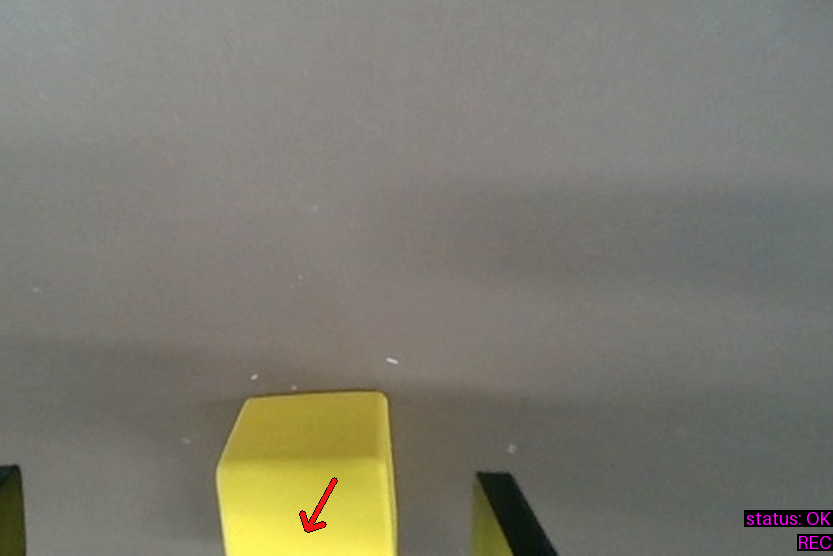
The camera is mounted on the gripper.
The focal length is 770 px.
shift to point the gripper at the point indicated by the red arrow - 1.2 centimetres to the right; 3.6 centimetres down
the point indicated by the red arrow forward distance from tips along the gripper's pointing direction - 4.8 centimetres
